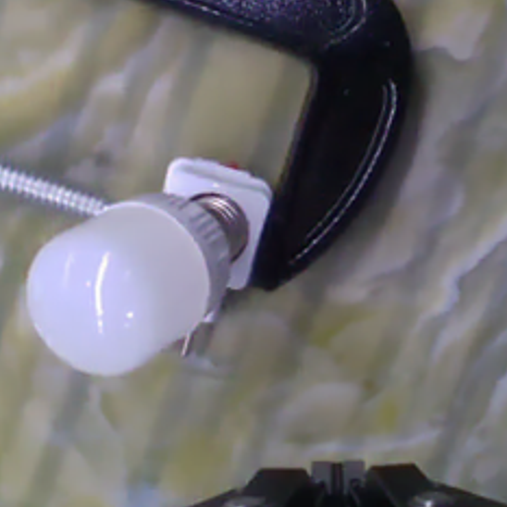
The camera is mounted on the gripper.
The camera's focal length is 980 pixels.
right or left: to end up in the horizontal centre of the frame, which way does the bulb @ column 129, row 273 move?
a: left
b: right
b
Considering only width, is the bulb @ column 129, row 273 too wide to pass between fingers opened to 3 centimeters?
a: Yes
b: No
a
